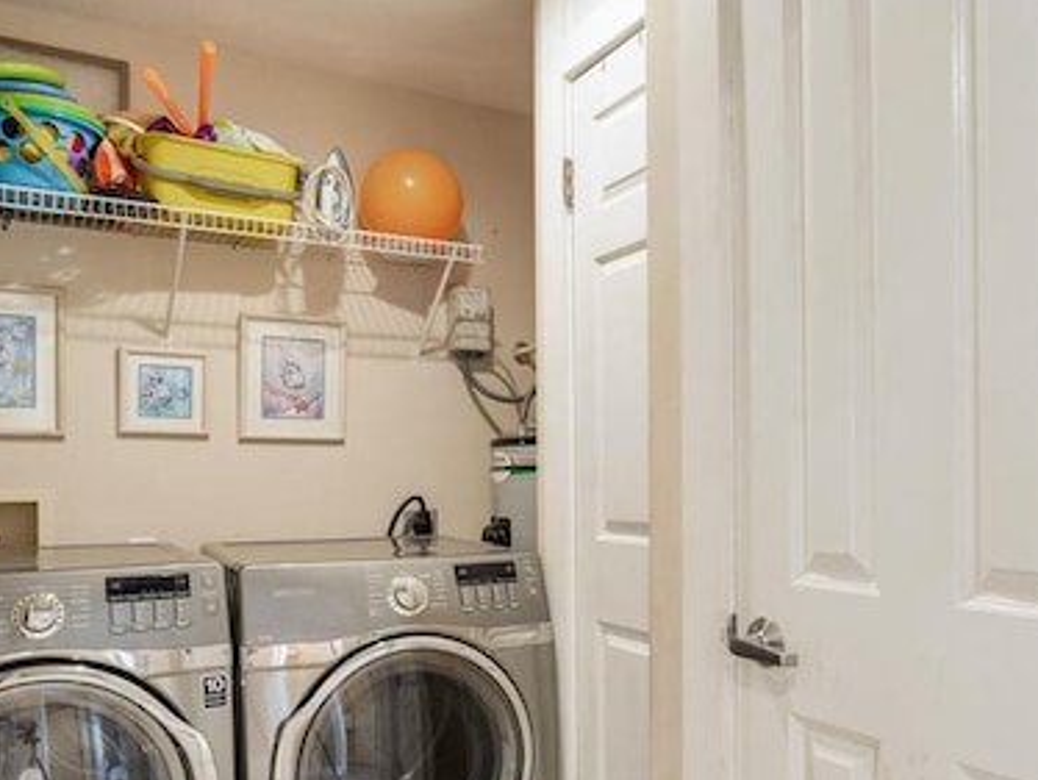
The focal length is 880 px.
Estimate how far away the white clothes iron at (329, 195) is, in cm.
231.6
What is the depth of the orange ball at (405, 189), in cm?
251.2
